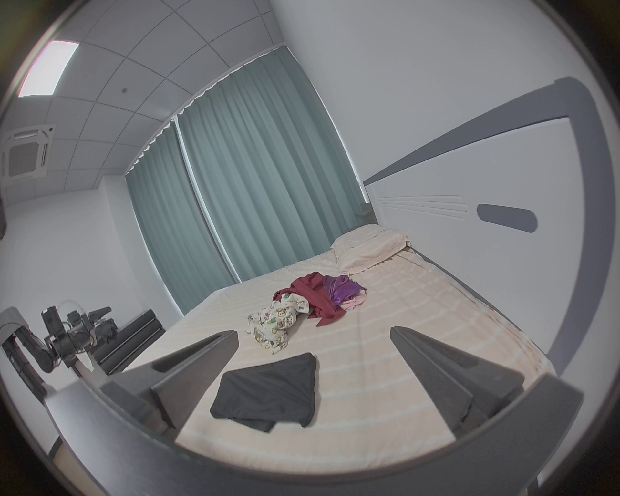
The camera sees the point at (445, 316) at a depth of 0.38 metres.
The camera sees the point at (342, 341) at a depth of 0.48 metres.
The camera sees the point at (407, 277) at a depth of 0.63 metres.
